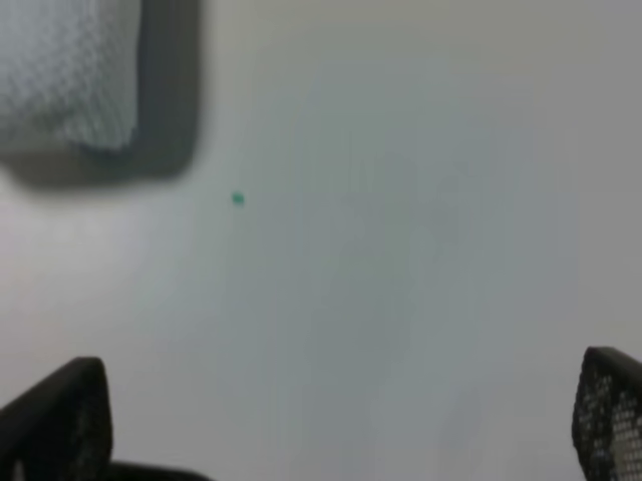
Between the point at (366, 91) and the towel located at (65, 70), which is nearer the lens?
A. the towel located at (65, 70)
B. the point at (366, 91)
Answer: A.
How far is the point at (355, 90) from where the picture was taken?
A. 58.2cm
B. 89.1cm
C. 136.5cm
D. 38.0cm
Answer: D.
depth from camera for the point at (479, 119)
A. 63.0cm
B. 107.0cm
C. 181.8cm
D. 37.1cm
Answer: D.
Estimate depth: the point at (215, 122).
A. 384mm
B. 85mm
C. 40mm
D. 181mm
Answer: A.
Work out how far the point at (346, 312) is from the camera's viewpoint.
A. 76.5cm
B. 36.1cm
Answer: B.
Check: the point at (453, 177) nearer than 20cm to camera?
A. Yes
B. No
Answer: B.
